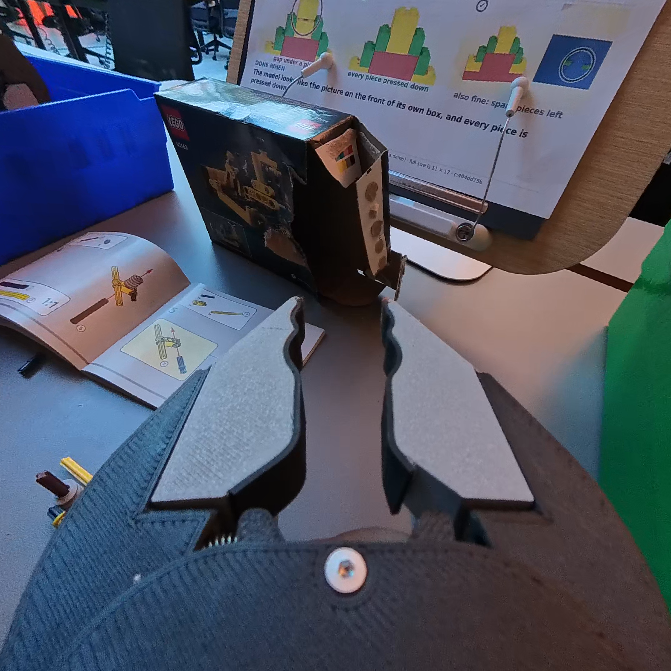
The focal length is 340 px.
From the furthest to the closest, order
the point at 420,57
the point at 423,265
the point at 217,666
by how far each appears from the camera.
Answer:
the point at 423,265
the point at 420,57
the point at 217,666

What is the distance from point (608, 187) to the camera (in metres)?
0.193

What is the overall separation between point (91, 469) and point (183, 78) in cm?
145.9

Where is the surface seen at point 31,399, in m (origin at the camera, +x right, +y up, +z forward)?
(-0.177, -0.037, 0.207)

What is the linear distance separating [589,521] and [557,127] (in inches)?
8.98

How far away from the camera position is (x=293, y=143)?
187mm

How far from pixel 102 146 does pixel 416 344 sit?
0.366m

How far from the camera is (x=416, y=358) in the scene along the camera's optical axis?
0.099 m

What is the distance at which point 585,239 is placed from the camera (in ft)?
0.667

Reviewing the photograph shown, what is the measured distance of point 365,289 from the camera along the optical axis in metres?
0.285

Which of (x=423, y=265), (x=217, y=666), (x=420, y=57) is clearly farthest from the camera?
(x=423, y=265)

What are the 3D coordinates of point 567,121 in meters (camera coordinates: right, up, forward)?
(0.137, 0.126, 0.197)

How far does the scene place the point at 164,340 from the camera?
0.775ft

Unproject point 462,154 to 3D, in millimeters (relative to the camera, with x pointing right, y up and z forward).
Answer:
(86, 123, 228)

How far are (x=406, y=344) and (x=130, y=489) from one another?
0.251ft

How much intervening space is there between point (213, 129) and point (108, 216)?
0.661 ft

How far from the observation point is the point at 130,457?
0.234 feet

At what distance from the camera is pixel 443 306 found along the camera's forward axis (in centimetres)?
27.8

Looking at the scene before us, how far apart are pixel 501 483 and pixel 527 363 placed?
0.658ft

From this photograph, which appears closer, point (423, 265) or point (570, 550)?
point (570, 550)

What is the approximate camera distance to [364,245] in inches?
8.09

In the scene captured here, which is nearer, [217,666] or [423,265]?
[217,666]

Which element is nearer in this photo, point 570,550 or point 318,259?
point 570,550
